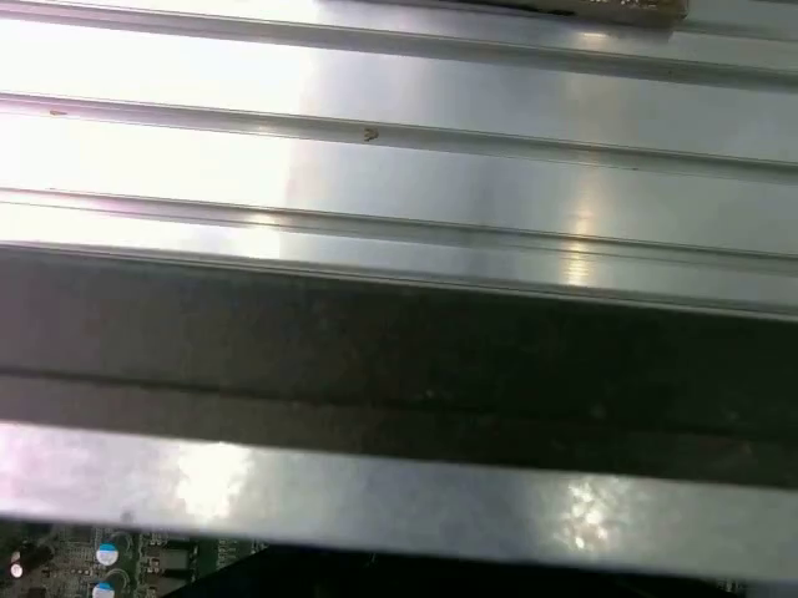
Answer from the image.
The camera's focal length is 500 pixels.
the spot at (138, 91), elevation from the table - 0 inches
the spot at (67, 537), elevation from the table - 1 inch
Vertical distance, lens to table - 8 inches
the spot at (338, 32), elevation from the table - 0 inches
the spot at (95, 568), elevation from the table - 1 inch
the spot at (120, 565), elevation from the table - 1 inch
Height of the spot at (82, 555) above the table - 1 inch
